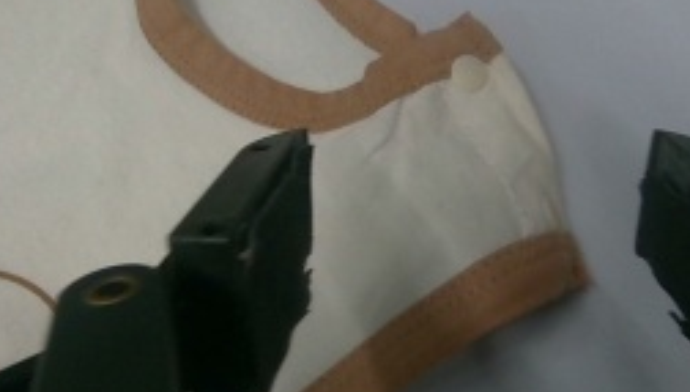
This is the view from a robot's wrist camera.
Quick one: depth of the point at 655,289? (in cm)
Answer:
11.4 centimeters.
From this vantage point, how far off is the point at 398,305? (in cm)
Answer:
12.1 centimeters.
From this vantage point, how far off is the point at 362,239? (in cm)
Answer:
12.8 centimeters.
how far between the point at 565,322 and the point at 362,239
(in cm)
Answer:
4.4 centimeters.
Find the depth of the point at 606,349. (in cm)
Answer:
11.1 centimeters.
